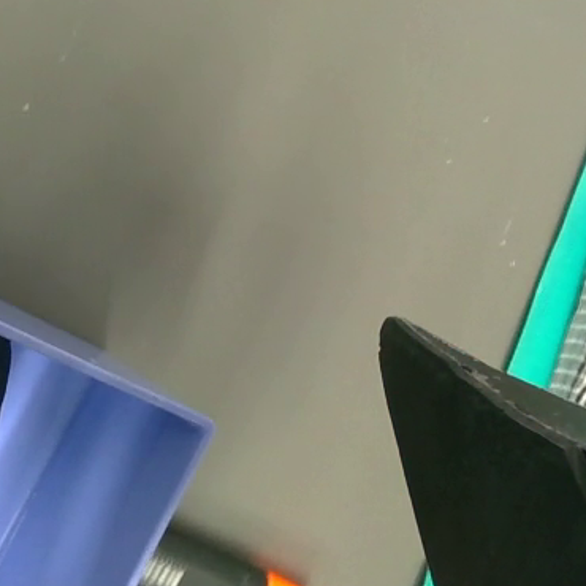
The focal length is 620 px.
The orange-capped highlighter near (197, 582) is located 10.8 cm from the end effector's fingertips.
